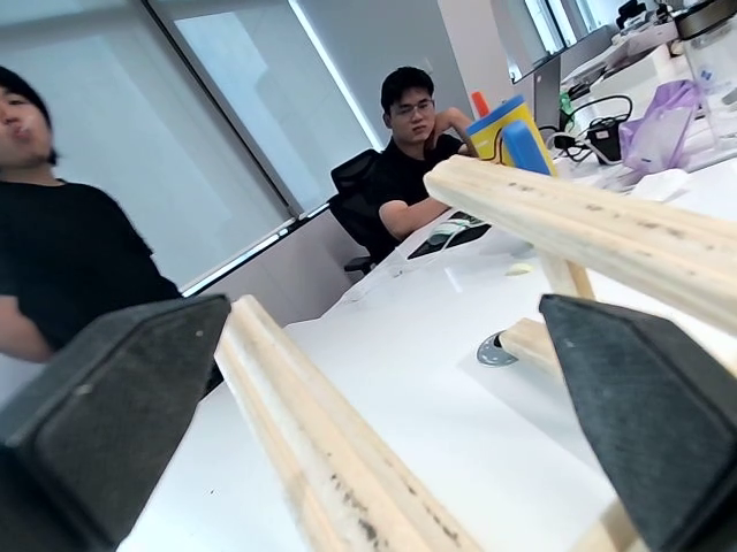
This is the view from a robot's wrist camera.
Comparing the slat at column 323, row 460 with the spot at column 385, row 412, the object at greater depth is the spot at column 385, row 412.
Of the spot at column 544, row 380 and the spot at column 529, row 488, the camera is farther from the spot at column 544, row 380.
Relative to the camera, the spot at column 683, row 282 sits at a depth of 0.095 m.
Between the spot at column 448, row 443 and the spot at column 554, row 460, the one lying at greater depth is the spot at column 448, row 443.
